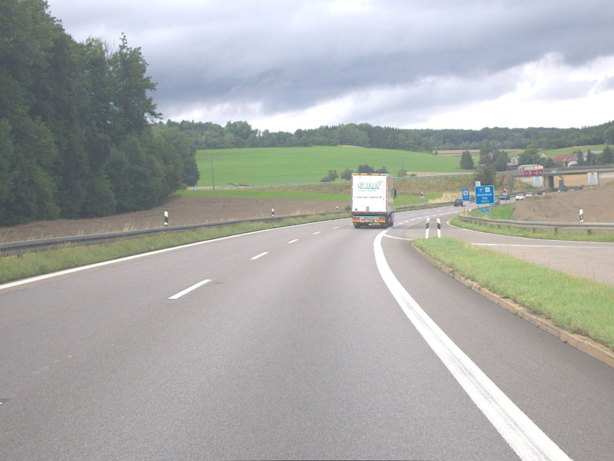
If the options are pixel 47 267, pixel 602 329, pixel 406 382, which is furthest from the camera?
pixel 47 267

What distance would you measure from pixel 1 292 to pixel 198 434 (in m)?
15.9

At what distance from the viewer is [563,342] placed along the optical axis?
14953mm

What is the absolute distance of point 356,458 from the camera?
8.07 metres

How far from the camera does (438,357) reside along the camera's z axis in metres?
13.7

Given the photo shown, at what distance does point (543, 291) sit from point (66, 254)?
16.2 meters

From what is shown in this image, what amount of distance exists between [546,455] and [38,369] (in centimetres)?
583

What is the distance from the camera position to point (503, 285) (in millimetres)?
22836

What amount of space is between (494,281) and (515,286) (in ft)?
7.29

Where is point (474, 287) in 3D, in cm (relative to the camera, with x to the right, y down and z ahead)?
(329, 110, 2577)

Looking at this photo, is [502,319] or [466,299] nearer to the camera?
[502,319]

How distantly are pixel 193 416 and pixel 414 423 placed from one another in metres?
1.63

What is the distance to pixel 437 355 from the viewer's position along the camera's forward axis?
14007 millimetres

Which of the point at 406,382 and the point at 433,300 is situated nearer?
the point at 406,382

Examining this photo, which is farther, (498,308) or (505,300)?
(505,300)

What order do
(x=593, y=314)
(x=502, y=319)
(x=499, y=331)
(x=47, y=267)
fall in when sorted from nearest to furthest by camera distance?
1. (x=593, y=314)
2. (x=499, y=331)
3. (x=502, y=319)
4. (x=47, y=267)

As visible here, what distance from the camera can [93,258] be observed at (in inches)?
1394

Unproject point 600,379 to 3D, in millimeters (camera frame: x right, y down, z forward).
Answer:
(2674, 1346, 11948)

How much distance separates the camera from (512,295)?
21432mm

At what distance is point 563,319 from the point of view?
16.5 meters

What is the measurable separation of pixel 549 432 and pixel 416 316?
9.60 meters

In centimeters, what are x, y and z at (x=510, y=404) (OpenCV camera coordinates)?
(162, 137, 1043)

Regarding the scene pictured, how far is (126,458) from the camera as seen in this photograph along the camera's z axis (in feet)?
26.6
